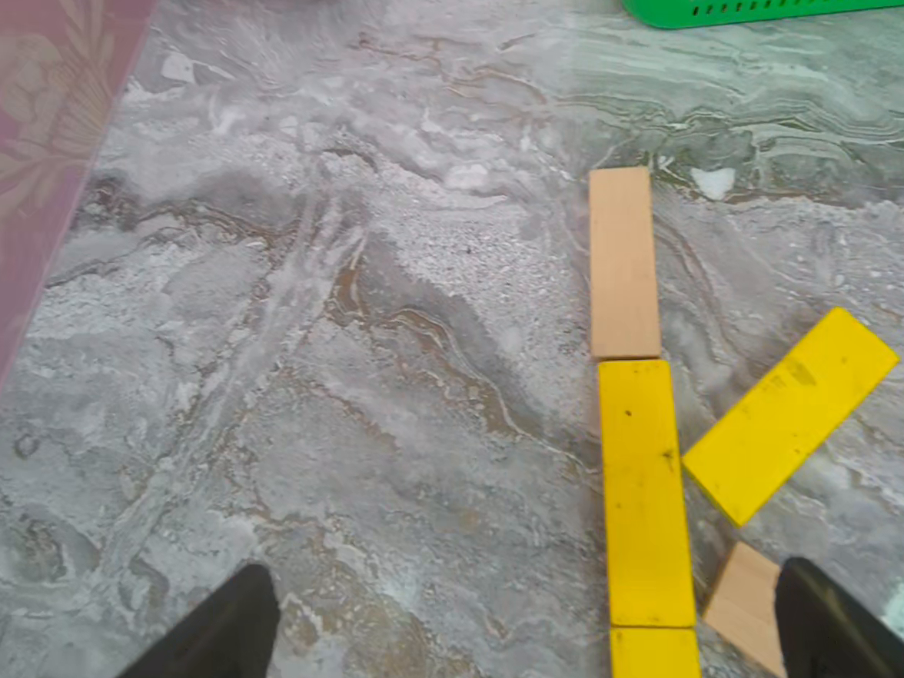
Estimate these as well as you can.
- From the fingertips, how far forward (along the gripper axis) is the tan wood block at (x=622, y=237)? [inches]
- 6.4 inches.
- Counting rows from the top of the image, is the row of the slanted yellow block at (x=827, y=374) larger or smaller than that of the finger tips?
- Smaller.
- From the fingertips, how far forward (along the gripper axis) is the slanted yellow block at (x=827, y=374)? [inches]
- 4.1 inches.
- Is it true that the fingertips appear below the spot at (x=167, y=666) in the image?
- No.
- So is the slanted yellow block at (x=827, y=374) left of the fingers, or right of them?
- Right.
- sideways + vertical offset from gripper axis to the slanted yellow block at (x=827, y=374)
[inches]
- Right by 4.7 inches; down by 1.2 inches.
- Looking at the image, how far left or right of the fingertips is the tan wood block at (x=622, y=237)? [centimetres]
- Right by 4.4 centimetres.
